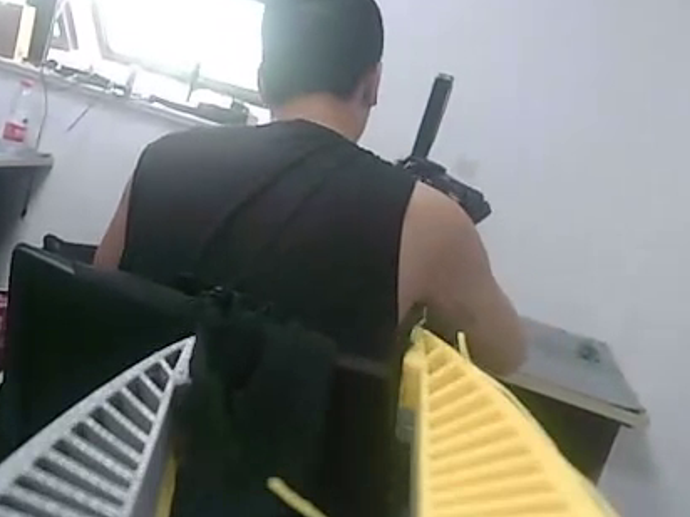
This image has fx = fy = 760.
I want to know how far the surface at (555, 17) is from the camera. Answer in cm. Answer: 221.7cm from the camera.
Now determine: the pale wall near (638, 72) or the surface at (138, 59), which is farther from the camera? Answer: The surface at (138, 59), by depth.
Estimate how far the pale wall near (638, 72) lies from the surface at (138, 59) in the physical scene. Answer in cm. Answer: About 161.2cm apart.
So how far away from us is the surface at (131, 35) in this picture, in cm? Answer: The camera is 258.6cm from the surface at (131, 35).
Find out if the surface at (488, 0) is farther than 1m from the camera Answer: Yes
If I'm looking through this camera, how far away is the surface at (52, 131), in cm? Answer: That's 268.4cm.
